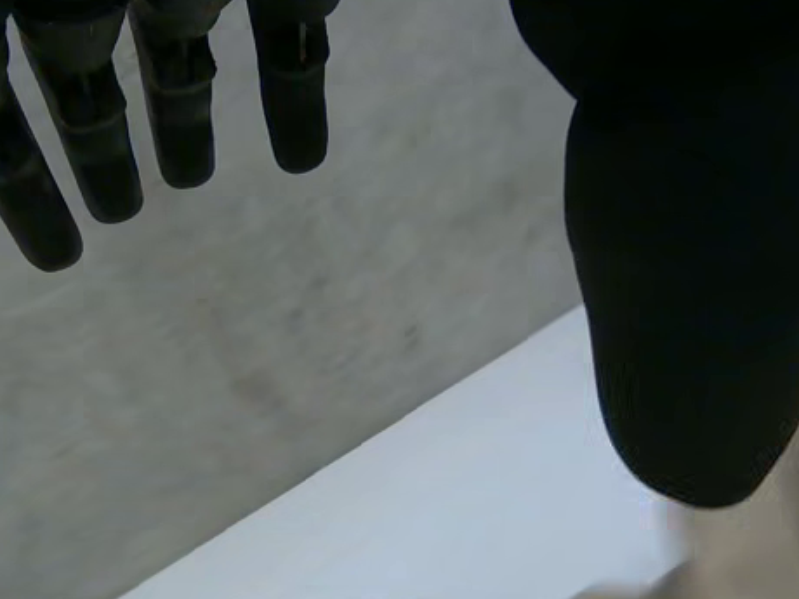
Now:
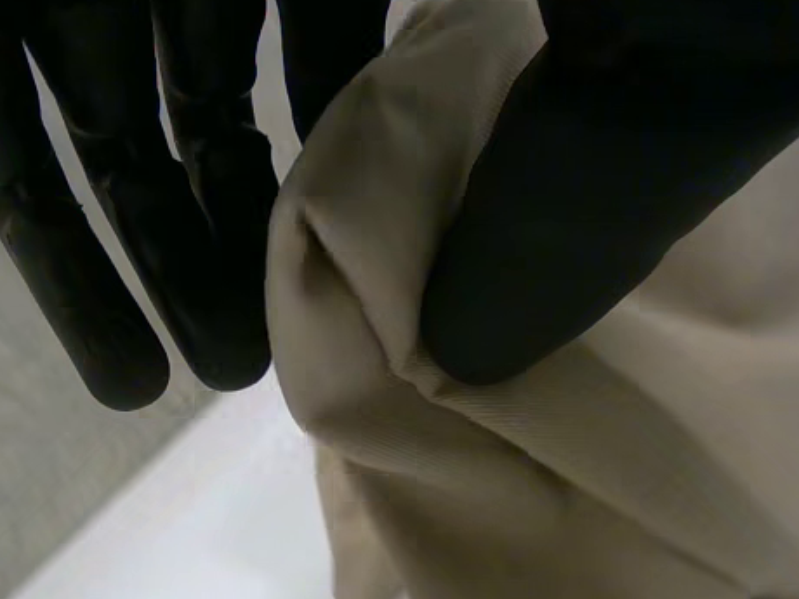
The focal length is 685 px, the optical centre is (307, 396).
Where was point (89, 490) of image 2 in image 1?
[157, 544]
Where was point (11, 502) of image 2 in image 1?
[78, 540]
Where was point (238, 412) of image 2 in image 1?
[333, 503]
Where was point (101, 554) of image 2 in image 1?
out of view
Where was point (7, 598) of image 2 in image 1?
out of view
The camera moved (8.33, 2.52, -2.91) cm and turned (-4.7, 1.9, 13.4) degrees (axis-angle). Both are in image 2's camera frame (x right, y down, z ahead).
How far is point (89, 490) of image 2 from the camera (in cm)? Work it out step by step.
Match in image 1: (157, 544)
Lens distortion: small
With the camera's turn undone = (157, 544) rotated by (4.7, -1.9, -13.4) degrees = (168, 520)
Disparity in x = 168 - 89 = 79 px
Pixels from centre = 168 - 307 = -139 px
Depth = (focal length * move right - pixels from centre * move ahead) / disparity = (685 * 8.33 - (-139) * (-2.91)) / 79 = (5706.05 - 404.49) / 79 = 5301.56 / 79 = 67.1 cm
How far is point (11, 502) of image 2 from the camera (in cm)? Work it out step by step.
Match in image 1: (78, 540)
Lens distortion: small
With the camera's turn undone = (78, 540) rotated by (4.7, -1.9, -13.4) degrees = (90, 535)
Disparity in x = 90 - 11 = 79 px
Pixels from centre = 90 - 307 = -217 px
Depth = (focal length * move right - pixels from centre * move ahead) / disparity = (685 * 8.33 - (-217) * (-2.91)) / 79 = (5706.05 - 631.47) / 79 = 5074.58 / 79 = 64.2 cm
